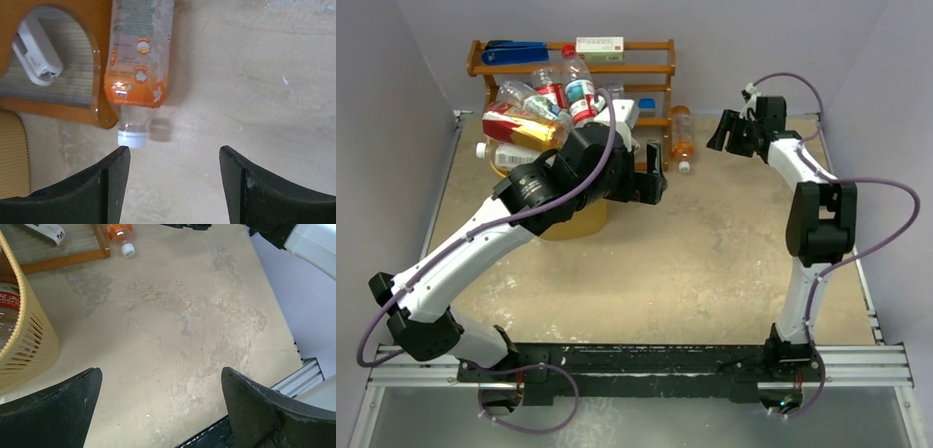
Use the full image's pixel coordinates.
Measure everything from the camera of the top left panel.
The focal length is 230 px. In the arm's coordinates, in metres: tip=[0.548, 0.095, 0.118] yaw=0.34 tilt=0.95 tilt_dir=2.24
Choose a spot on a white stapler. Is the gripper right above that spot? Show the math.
White stapler: pixel (36, 55)
Where the gripper would land: (215, 138)
Error right in the picture ≈ -0.210 m
Error up in the picture ≈ 0.102 m
Picture right, in the arm's axes = (cos(yaw), sin(yaw)) = (cos(0.34), sin(0.34)) = (0.943, 0.333)
Picture up, in the arm's axes = (-sin(yaw), cos(yaw)) = (-0.333, 0.943)
Move = error right × picture right + error up × picture up = -0.210 × (0.943, 0.333) + 0.102 × (-0.333, 0.943) = (-0.232, 0.026) m
New position = tip + move = (0.548, 0.095) + (-0.232, 0.026) = (0.316, 0.121) m
Distance to move = √((-0.232)² + 0.026²) = 0.233 m
Lined up (within 0.02 m)? 0.233 ≥ 0.02, so no
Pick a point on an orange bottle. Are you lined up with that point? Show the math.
Orange bottle: pixel (138, 65)
Where the gripper would land: (215, 138)
Error right in the picture ≈ -0.054 m
Error up in the picture ≈ 0.071 m
Picture right, in the arm's axes = (cos(yaw), sin(yaw)) = (cos(0.34), sin(0.34)) = (0.943, 0.333)
Picture up, in the arm's axes = (-sin(yaw), cos(yaw)) = (-0.333, 0.943)
Move = error right × picture right + error up × picture up = -0.054 × (0.943, 0.333) + 0.071 × (-0.333, 0.943) = (-0.075, 0.049) m
New position = tip + move = (0.548, 0.095) + (-0.075, 0.049) = (0.473, 0.144) m
Distance to move = √((-0.075)² + 0.049²) = 0.090 m
Lined up (within 0.02 m)? 0.090 ≥ 0.02, so no
